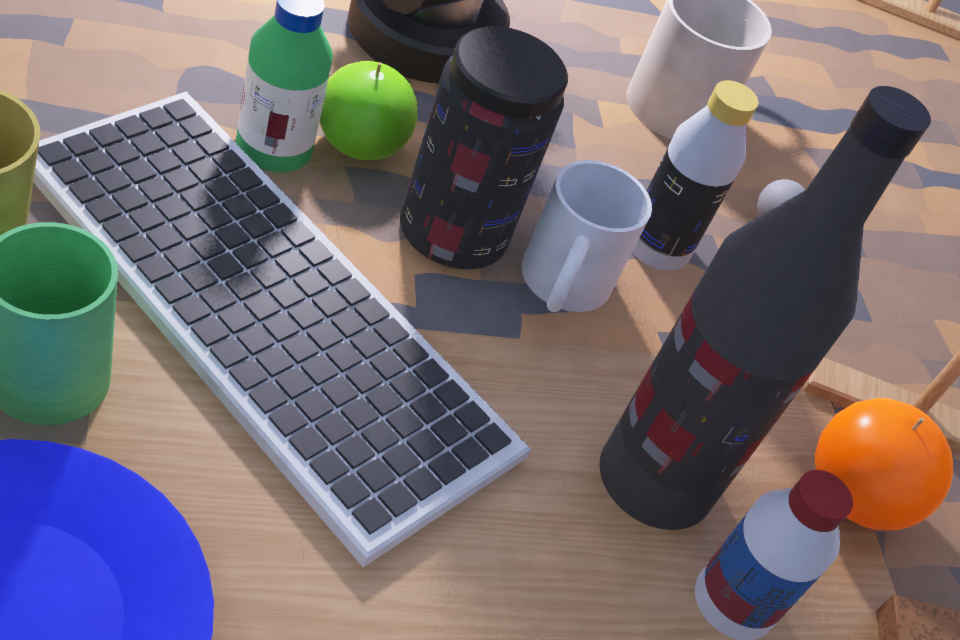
(1) How far off is the mug at <584, 239> from whoever took this picture in cm? Answer in a sentence.
Solution: It's about 79.3 centimetres away.
(2) How far off is the jar at <483, 146> from whoever took this picture in cm? Answer in a sentence.
Solution: It's about 75.8 centimetres away.
(3) How far off is the bottle at <696, 176> from whoever took this picture in cm? Answer in a sentence.
Solution: It's about 83.3 centimetres away.
(4) How far off is the point at <198, 40> from whoever took this picture in cm? Answer in a sentence.
Solution: It's about 93.0 centimetres away.
(5) How far off is the point at <470, 623> from whoever took this picture in cm? Answer in a sentence.
Solution: It's about 67.4 centimetres away.
(6) How far off is the point at <395, 508> from whoever took this picture in cm? Answer in a sentence.
Solution: It's about 68.9 centimetres away.
(7) Camera distance of the point at <844, 343> in cm? Tell me briefly.
Solution: 89.8 centimetres, roughly.
(8) Report the depth value at the point at <886, 213>. Use cm. Tell me briefly.
Solution: 101.3 centimetres or so.
